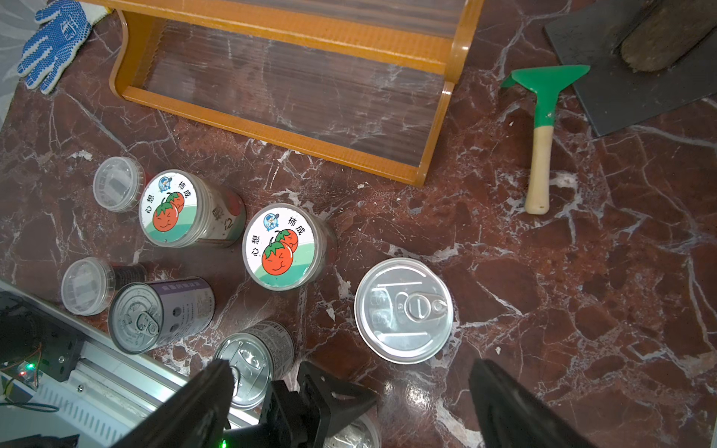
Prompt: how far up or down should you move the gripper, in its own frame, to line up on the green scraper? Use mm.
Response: up: 98 millimetres

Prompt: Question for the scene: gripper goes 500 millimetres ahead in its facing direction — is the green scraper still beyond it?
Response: nope

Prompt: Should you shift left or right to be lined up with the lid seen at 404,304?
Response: right

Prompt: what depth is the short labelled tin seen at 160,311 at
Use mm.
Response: around 281 millimetres

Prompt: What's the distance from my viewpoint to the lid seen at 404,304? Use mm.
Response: around 199 millimetres

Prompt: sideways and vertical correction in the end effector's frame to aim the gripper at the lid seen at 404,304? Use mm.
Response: right: 42 millimetres / down: 53 millimetres

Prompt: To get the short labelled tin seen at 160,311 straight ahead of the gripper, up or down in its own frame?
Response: down

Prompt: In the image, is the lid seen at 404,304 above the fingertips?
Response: yep

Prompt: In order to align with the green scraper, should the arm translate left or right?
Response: right

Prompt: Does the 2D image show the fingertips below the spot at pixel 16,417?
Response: nope

